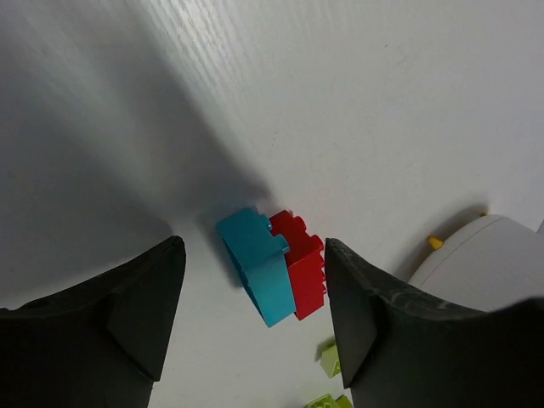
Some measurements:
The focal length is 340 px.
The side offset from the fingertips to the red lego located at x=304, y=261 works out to 2.5 cm to the right.
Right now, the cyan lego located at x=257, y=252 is 0.9 cm from the gripper tips.
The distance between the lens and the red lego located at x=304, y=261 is 16.9 cm.
